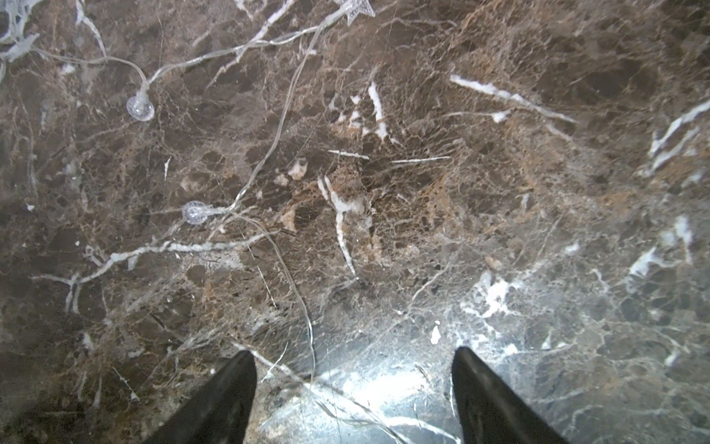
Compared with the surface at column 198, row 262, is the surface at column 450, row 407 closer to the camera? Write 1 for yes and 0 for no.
1

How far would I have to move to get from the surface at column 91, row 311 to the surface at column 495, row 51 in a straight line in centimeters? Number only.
36.4

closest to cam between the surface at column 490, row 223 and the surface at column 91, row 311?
surface at column 490, row 223

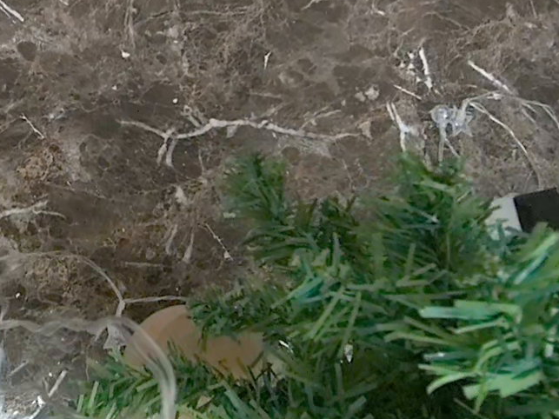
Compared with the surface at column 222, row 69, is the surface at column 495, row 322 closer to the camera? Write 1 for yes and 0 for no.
1

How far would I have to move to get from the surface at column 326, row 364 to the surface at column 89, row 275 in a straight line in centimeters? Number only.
25.1

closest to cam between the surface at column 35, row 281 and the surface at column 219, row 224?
surface at column 35, row 281

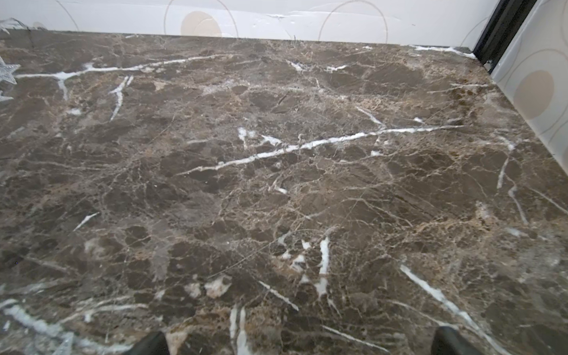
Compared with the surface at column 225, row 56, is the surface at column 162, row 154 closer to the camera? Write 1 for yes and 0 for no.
1

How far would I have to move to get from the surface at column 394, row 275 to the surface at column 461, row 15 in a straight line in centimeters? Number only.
39.3

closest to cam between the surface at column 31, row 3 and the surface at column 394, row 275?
surface at column 394, row 275

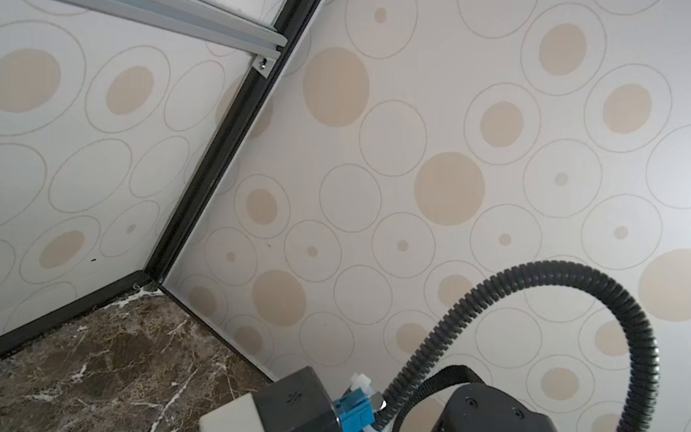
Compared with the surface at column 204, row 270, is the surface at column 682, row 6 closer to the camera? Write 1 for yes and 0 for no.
1

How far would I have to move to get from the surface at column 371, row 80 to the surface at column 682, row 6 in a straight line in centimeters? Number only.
40.0

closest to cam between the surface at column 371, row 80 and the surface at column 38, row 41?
surface at column 38, row 41

